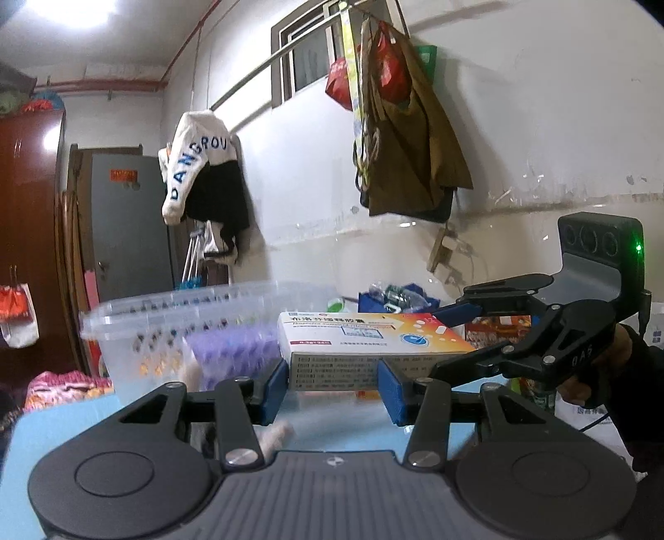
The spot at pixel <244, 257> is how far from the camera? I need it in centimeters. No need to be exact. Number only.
162
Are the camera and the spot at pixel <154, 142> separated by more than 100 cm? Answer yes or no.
Yes.
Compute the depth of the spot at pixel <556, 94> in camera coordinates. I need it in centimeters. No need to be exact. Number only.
54
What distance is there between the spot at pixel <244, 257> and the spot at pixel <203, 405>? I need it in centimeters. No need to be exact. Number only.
161
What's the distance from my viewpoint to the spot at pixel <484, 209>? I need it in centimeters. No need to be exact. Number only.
77
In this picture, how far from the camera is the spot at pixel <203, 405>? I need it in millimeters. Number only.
88
